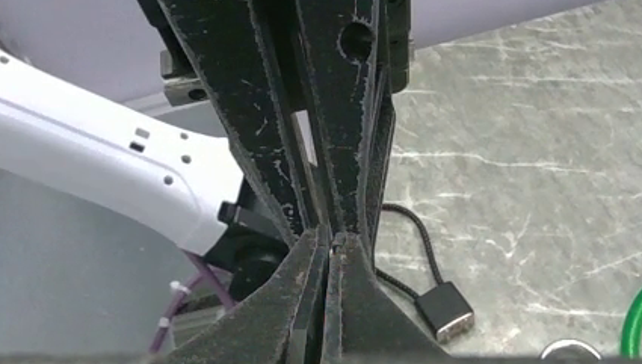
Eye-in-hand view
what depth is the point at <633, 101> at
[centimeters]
56.3
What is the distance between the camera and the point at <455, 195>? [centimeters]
55.3
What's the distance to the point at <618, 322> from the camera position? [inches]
17.8
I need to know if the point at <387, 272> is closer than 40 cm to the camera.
No.
